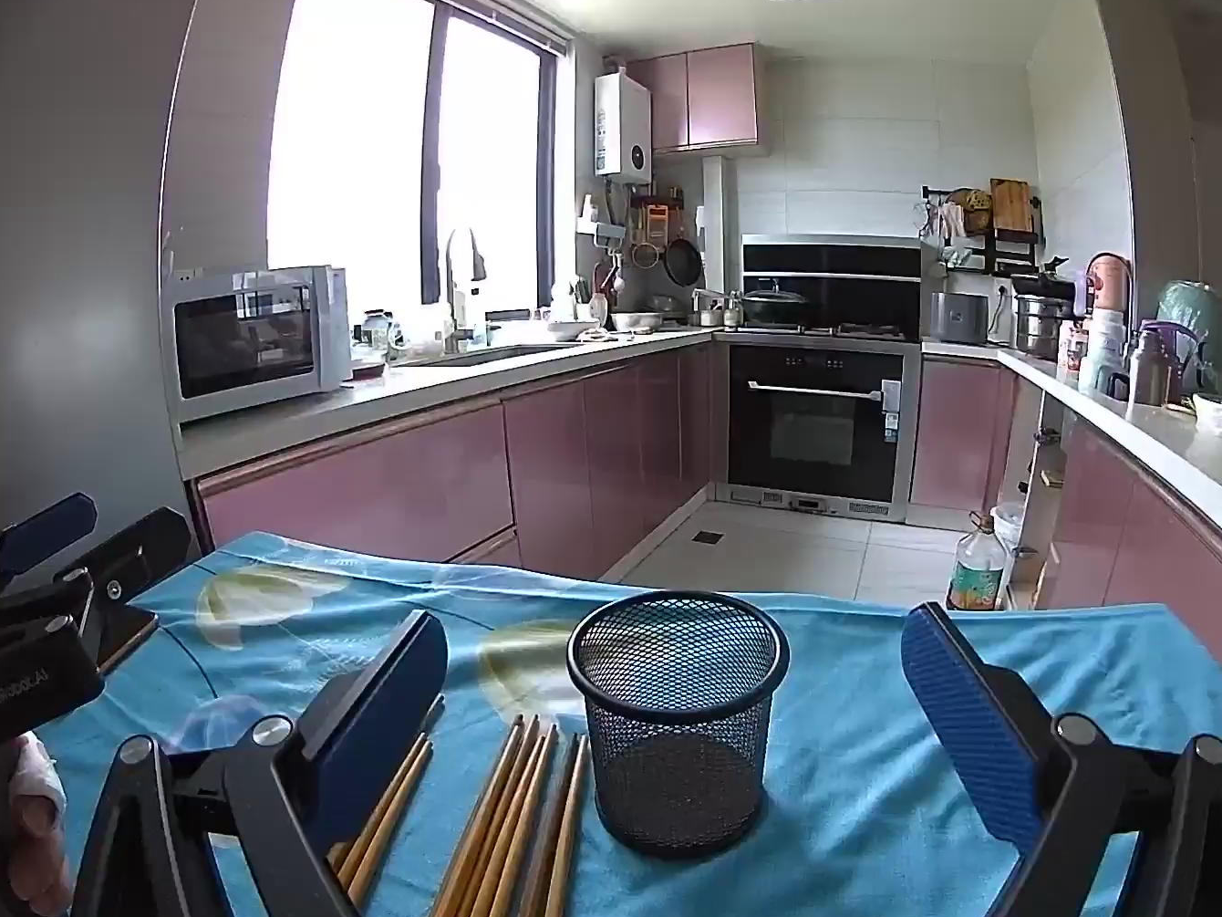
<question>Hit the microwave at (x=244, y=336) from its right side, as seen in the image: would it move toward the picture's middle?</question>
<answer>no</answer>
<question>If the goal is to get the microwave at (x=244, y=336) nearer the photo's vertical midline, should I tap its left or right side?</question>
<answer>left</answer>
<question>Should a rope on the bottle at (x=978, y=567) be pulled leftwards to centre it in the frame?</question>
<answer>yes</answer>
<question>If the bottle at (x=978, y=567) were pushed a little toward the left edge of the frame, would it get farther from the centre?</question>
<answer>no</answer>
